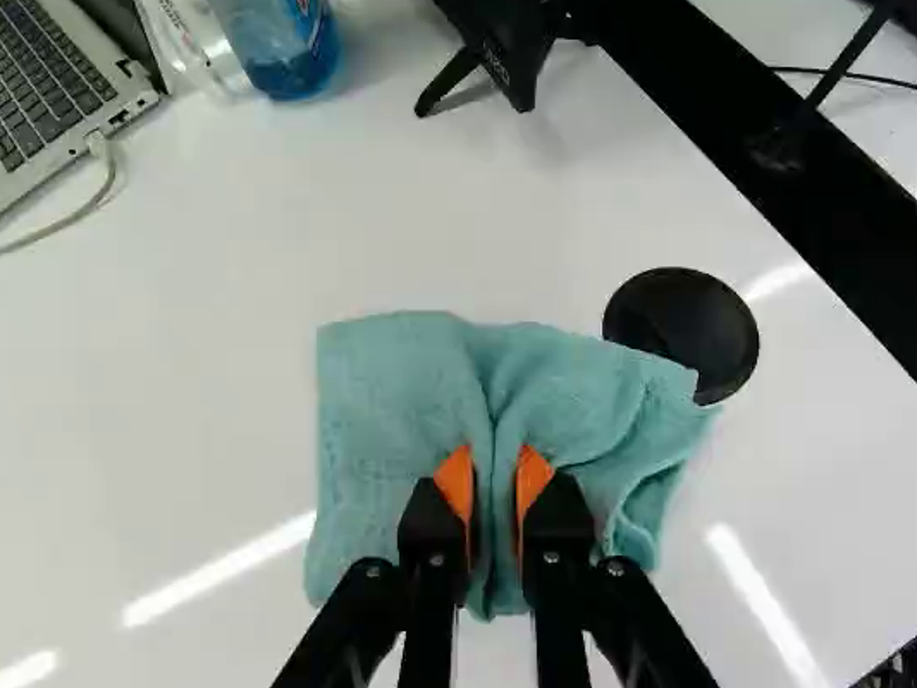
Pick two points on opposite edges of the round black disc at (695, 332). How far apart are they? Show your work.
True size: about 8.8 cm
Edges: (624, 283), (752, 371)
Apparent size = sqrt((752 - 624)^2 + (371 - 283)^2) = 155 px
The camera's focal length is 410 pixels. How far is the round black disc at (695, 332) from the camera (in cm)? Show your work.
Distance from the camera = focal length * true size / apparent size = 410 * 8.8 / 155 = 23.3 cm
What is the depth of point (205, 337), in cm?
25.3
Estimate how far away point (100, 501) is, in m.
0.22
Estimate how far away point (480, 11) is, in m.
0.23
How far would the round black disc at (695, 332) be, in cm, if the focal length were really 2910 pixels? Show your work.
Distance from the camera = focal length * true size / apparent size = 2910 * 8.8 / 155 = 165.2 cm
